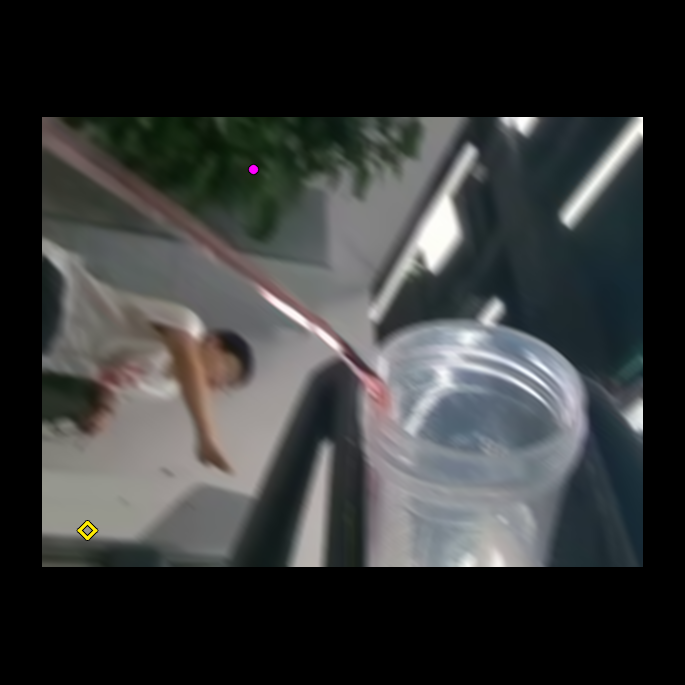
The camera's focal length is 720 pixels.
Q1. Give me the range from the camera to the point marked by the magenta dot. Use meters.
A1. 3.01 m from the camera.

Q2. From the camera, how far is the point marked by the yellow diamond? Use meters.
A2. Roughly 1.76 m.

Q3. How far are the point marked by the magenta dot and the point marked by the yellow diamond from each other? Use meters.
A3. Roughly 1.72 m.

